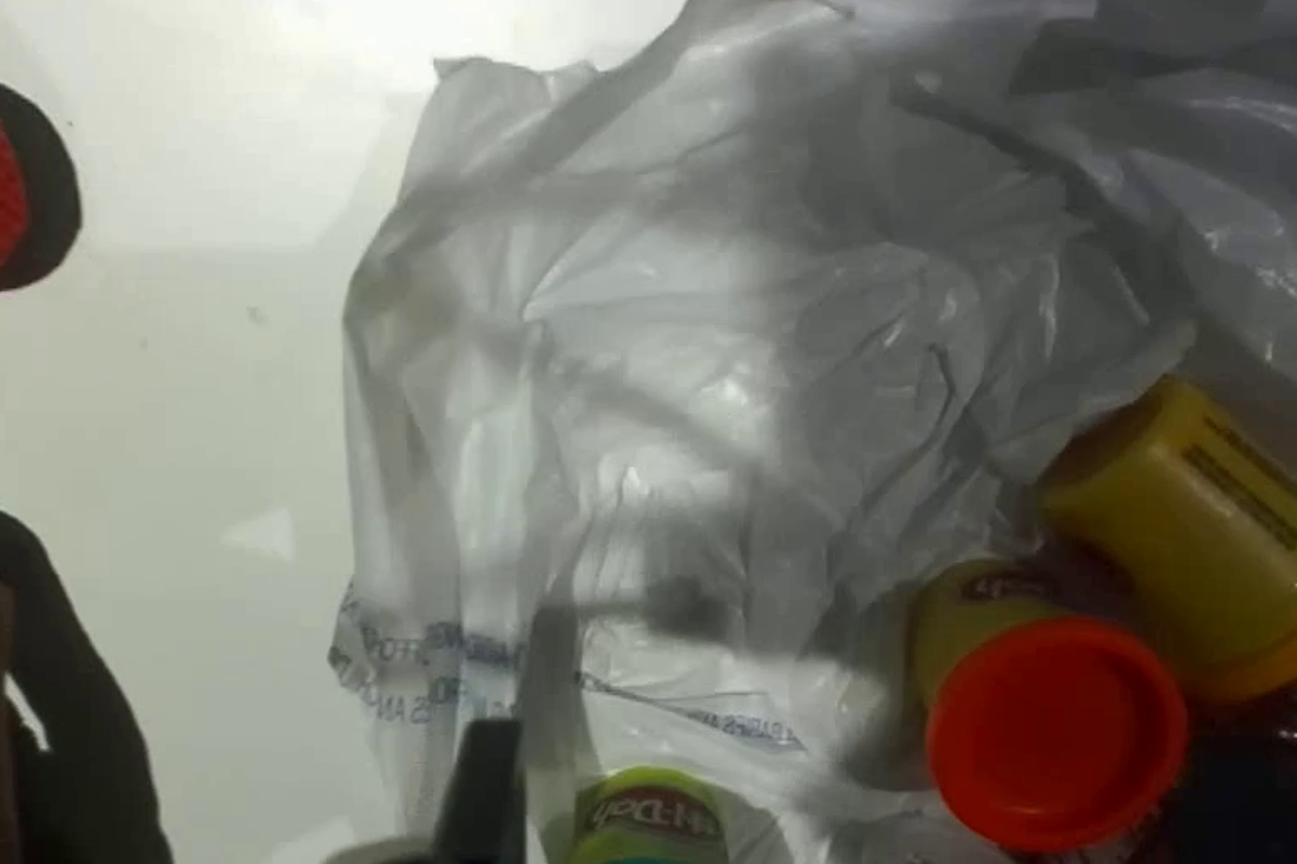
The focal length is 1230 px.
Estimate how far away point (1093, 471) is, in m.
0.251
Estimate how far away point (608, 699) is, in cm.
30.3
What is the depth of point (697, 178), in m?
0.243
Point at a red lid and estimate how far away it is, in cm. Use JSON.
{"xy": [1056, 727], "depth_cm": 24.5}
